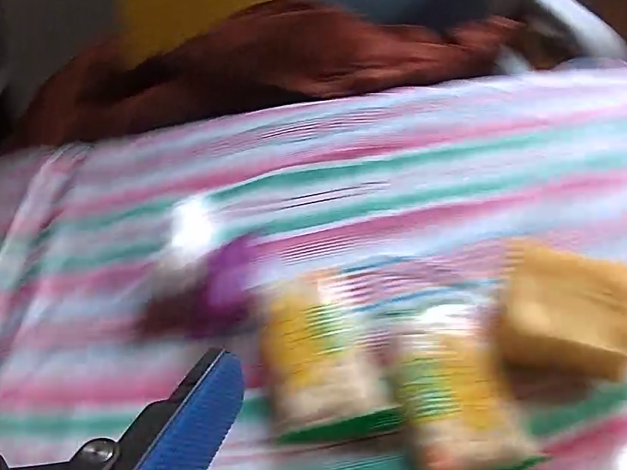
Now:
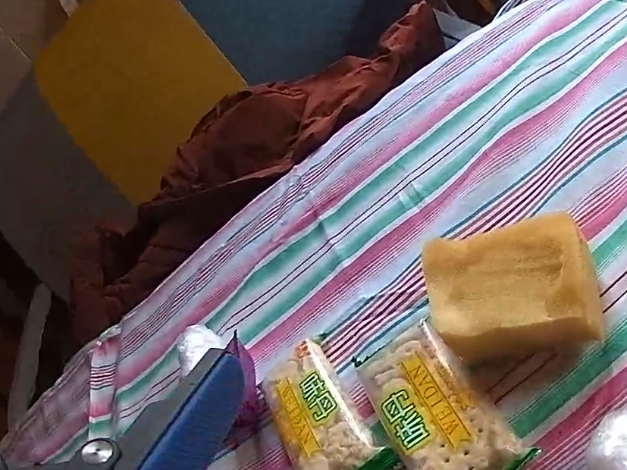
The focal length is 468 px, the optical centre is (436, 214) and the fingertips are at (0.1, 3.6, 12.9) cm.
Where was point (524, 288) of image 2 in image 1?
[590, 314]
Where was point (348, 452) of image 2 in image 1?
[343, 398]
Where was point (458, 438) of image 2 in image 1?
[477, 423]
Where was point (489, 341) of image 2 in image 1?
[543, 346]
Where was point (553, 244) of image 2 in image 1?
[623, 290]
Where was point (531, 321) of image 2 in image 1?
[592, 343]
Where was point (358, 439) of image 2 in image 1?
[357, 388]
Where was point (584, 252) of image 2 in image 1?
out of view
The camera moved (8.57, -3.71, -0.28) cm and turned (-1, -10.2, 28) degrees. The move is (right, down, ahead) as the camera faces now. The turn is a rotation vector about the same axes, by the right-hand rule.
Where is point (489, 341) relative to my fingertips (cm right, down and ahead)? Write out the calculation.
Same point in image 1: (543, 346)
Lens distortion: small
Corrected for the turn = (543, 346) rotated by (1, 10.2, -28) degrees = (684, 256)
Shift in x = 684 - 489 = 195 px
Pixels from centre = 684 - 436 = 248 px
Depth = (focal length * move right - pixels from centre * move ahead) / shift = (468 * 8.57 - 248 * (-0.28)) / 195 = (4010.76 - (-69.44)) / 195 = 4080.2 / 195 = 20.9 cm
Right of the camera = (x - centre x) * depth / focal length = (489 - 436) * 20.9 / 468 = 2.4 cm
Down from the camera = (y - centre y) * depth / focal length = (341 - 214) * 20.9 / 468 = 5.7 cm
Offset = (right, down, depth) - fingertips = (2.4, 5.7, 20.9) - (0.1, 3.6, 12.9) = (2.3, 2.1, 8.0) cm
If I closed now, would that point be between the fingertips? no
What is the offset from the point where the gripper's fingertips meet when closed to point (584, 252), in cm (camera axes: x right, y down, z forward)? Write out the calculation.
Same point in image 1: out of view, so can't triangulate
Depth ~ 20.1 cm
Right of the camera ~ 6.6 cm
Down from the camera ~ 1.7 cm
Offset = (right, down, depth) - fingertips = (6.6, 1.7, 20.1) - (0.1, 3.6, 12.9) = (6.5, -1.9, 7.2) cm
If I closed now, would that point be between the fingertips? no
